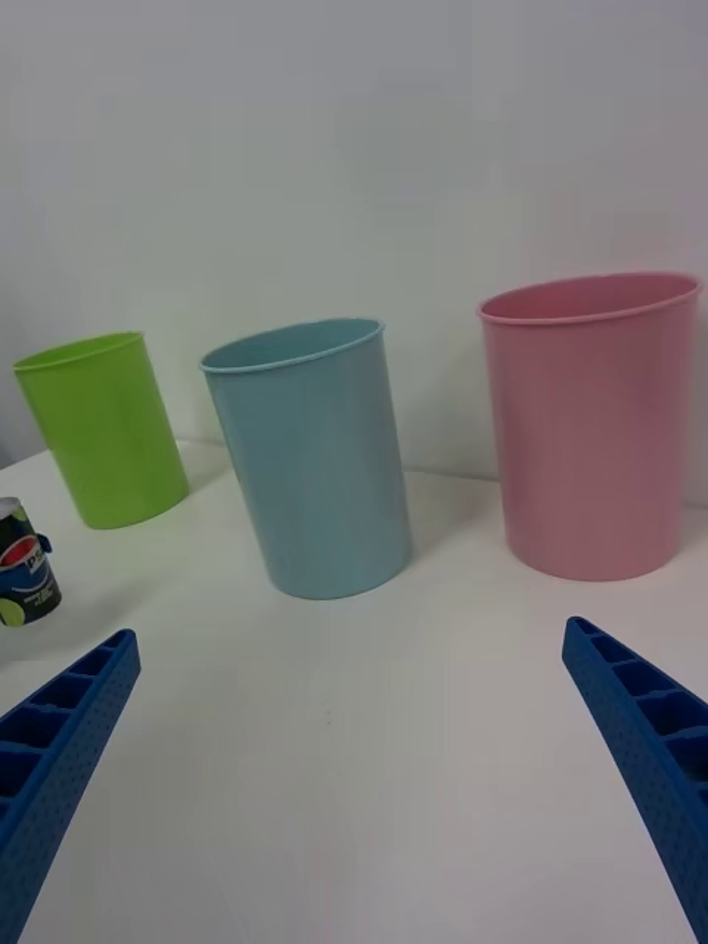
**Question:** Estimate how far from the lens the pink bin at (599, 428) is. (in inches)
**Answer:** It's roughly 15.3 inches from the lens.

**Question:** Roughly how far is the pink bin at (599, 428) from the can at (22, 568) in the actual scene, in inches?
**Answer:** It comes to 20.8 inches.

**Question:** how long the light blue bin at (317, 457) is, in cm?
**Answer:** Probably 26.3 centimetres.

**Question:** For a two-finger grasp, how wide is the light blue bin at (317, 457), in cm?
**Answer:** Just about 13.8 centimetres.

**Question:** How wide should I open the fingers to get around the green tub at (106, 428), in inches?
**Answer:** About 5.7 inches across.

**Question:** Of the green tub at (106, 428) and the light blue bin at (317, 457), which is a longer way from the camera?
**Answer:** I'd go with the green tub.

